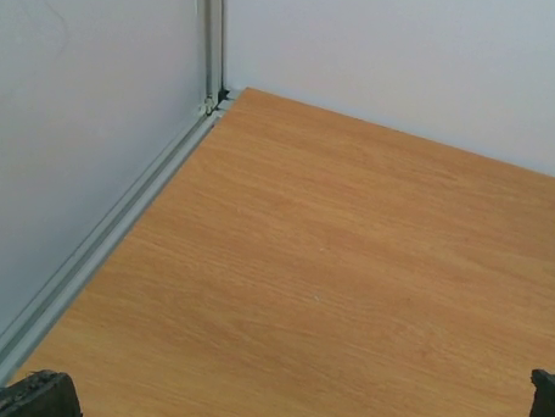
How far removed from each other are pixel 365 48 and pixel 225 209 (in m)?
0.272

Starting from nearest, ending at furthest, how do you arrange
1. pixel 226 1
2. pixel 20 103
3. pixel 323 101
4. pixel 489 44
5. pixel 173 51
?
pixel 20 103
pixel 489 44
pixel 173 51
pixel 226 1
pixel 323 101

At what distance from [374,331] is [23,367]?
0.297 meters

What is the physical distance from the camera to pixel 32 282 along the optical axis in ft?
1.526

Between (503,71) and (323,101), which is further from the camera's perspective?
(323,101)

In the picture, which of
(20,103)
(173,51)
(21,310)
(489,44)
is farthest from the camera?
(173,51)

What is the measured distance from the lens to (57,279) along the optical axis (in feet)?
1.585

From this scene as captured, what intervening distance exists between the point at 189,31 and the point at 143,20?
10.5 centimetres

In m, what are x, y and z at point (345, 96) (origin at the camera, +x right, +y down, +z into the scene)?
(0.093, -0.152, 0.655)

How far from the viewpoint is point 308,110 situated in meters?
0.668

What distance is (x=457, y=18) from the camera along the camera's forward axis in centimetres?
53.7

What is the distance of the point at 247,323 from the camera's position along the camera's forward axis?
425 millimetres

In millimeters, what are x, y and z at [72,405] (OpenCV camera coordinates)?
(-41, 39, 94)

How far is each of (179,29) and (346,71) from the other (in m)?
0.215

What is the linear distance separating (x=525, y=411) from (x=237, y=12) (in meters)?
0.557

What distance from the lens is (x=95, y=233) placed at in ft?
1.727

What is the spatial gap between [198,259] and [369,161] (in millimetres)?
257

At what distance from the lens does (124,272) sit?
1.490 feet

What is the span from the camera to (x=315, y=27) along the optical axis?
607 millimetres

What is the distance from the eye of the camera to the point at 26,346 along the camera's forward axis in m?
0.413

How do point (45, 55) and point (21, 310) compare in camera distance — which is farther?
point (21, 310)

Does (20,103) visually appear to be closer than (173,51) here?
Yes

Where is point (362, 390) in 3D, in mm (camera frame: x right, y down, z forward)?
(71, 152, 388)
